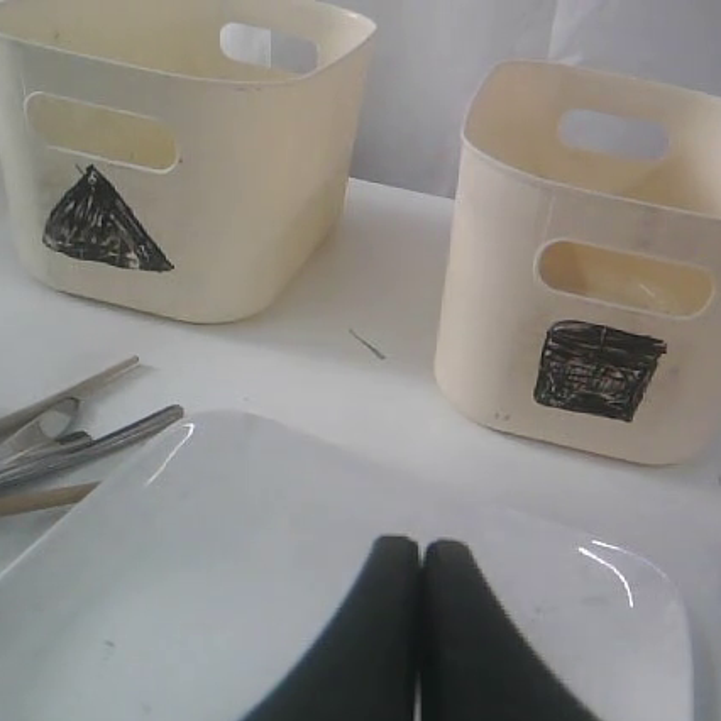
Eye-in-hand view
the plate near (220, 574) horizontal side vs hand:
left
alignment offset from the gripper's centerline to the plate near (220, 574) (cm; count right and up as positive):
[-8.1, -13.0]
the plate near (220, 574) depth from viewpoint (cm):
35.2
